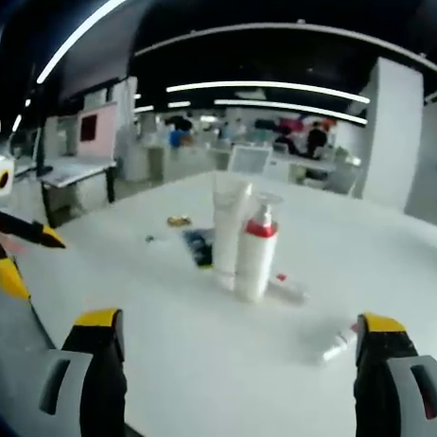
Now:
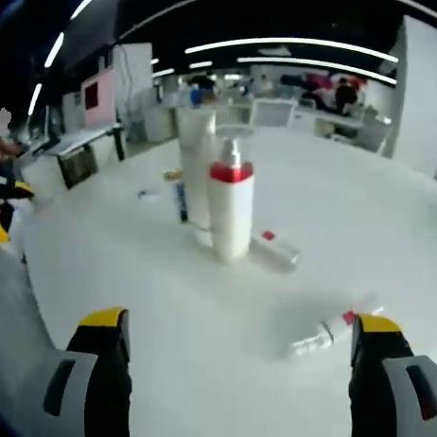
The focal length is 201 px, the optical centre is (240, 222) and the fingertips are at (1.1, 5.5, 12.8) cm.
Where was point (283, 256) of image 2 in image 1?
[296, 292]
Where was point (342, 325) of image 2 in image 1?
[353, 333]
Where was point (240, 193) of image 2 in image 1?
[268, 245]
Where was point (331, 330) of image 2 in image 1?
[346, 338]
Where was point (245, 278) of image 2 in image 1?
[266, 311]
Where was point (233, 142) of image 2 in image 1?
[267, 206]
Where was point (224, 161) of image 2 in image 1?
[257, 220]
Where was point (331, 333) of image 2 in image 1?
[346, 340]
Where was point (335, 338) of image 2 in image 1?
[348, 342]
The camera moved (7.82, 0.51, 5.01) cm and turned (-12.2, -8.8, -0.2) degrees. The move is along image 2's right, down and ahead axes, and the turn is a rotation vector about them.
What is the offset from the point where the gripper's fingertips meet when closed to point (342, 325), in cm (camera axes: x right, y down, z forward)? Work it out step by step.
Same point in image 1: (353, 333)
Lens distortion: too large to triangulate
Estimated depth ~ 16.2 cm
Right of the camera ~ 10.2 cm
Down from the camera ~ 10.3 cm
Offset = (right, down, depth) - fingertips = (10.2, 10.3, 16.2) - (1.1, 5.5, 12.8) = (9.1, 4.8, 3.4) cm
Between the fingers? no
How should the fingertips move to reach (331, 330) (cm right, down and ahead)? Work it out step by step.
Same point in image 1: (346, 338)
Lens distortion: too large to triangulate
Estimated depth ~ 15.9 cm
Right of the camera ~ 8.7 cm
Down from the camera ~ 10.4 cm
Offset = (right, down, depth) - fingertips = (8.7, 10.4, 15.9) - (1.1, 5.5, 12.8) = (7.6, 4.9, 3.1) cm
Between the fingers? no
